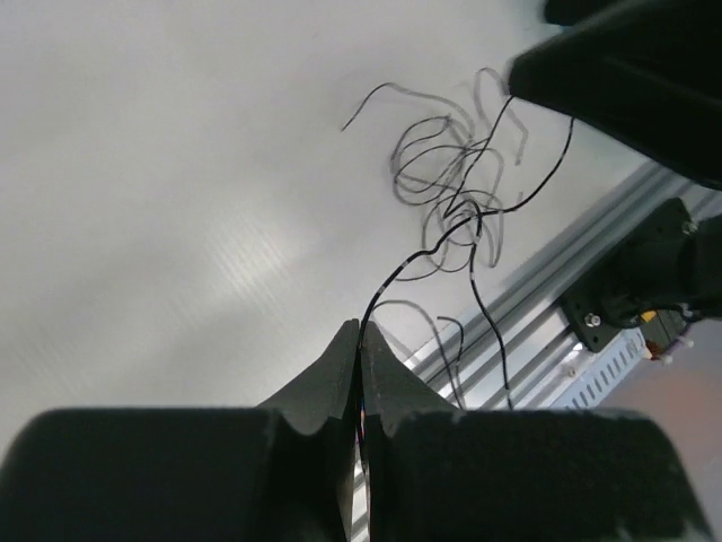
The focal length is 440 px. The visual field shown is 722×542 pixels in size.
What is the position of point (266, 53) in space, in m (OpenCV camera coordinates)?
(-0.064, -0.174, 0.332)

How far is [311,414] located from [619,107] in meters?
0.133

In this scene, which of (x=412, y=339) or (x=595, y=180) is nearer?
(x=412, y=339)

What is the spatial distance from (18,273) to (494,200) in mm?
371

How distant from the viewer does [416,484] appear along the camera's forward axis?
29 millimetres

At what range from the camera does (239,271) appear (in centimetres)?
32.5

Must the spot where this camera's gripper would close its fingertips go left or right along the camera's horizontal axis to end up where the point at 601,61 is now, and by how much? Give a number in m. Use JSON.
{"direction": "right", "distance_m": 0.079}

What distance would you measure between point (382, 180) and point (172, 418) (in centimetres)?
34.5

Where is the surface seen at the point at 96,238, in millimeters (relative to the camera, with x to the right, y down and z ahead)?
(-170, -29, 294)

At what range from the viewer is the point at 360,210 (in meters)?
0.356

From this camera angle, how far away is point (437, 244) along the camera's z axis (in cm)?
38.0

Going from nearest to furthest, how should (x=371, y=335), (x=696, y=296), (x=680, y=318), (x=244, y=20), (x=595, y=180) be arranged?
(x=371, y=335) → (x=244, y=20) → (x=696, y=296) → (x=595, y=180) → (x=680, y=318)

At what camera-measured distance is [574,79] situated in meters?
0.137

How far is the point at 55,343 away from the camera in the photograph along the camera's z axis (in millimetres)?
287

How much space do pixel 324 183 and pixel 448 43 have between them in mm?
177

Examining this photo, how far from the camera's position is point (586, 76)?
134 mm

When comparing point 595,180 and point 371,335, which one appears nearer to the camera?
point 371,335

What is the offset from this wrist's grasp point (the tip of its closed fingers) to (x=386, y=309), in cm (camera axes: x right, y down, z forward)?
(3.1, 0.6, 21.5)

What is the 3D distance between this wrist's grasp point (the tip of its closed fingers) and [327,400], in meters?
0.070

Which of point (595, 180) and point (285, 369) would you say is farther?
point (595, 180)

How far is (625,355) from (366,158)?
346 mm

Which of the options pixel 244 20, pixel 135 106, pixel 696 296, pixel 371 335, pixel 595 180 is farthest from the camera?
pixel 595 180

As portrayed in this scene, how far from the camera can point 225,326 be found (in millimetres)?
322

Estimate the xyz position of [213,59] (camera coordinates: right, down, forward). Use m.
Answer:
(-0.100, -0.163, 0.319)

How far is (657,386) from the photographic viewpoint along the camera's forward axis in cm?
47.3

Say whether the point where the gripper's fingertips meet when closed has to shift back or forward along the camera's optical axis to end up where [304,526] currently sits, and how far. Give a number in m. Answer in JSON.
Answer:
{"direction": "back", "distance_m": 0.101}

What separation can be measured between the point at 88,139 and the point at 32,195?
0.051 metres
